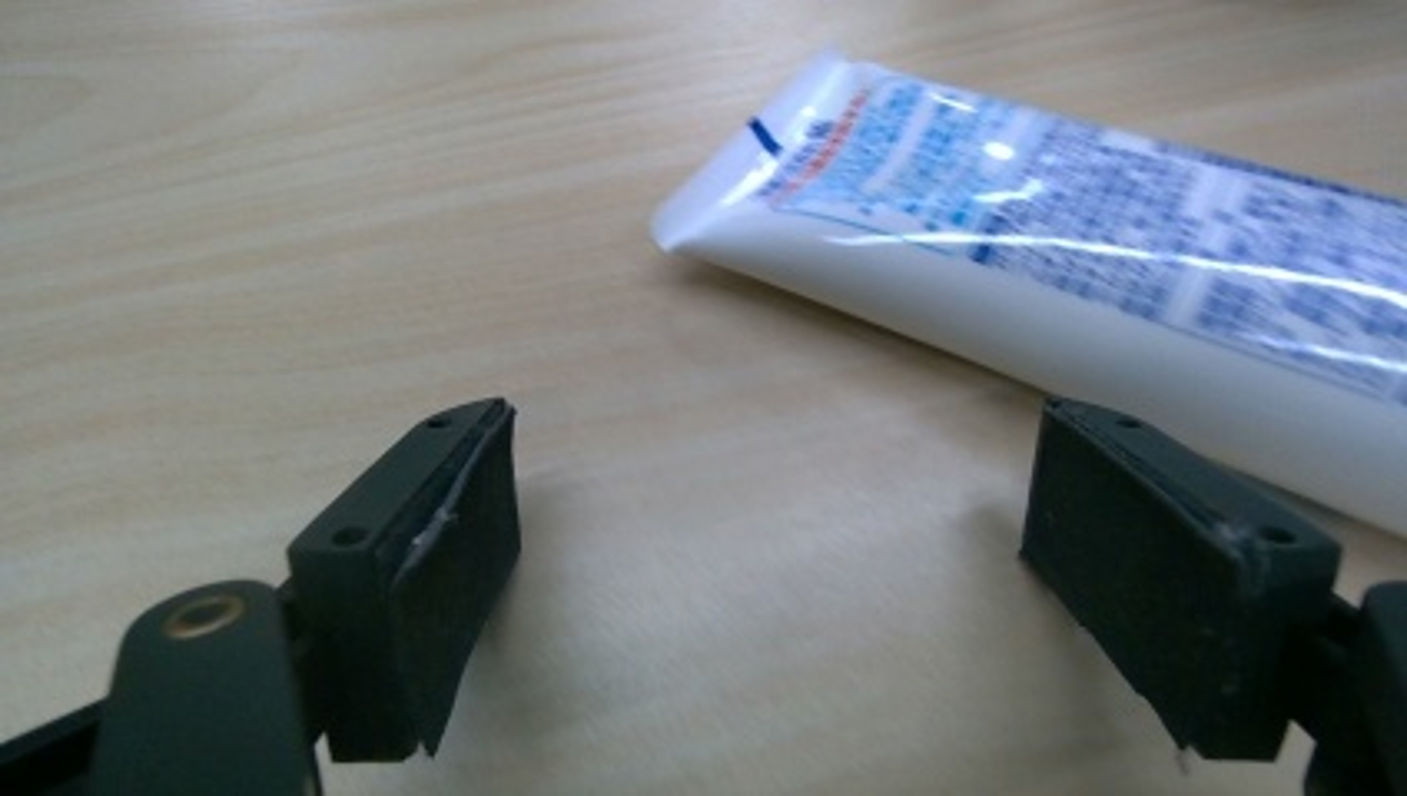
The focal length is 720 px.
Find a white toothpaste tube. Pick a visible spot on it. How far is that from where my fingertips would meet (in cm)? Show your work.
Where the fingertips would meet: at (765, 446), depth ≈ 11.4 cm
White toothpaste tube: at (1169, 280), depth ≈ 9.6 cm
Ahead = object depth − fingertip depth = 9.6 − 11.4 = -1.8 cm
Right of the fingertips ≈ 5.3 cm
Down from the fingertips ≈ -2.3 cm
Straight-line distance = √(ahead² + right² + down²) = √((-1.8)² + 5.3² + (-2.3)²) = 6.1 cm
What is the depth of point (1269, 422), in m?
0.09
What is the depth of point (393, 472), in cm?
7.3
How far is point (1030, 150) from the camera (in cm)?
11.2
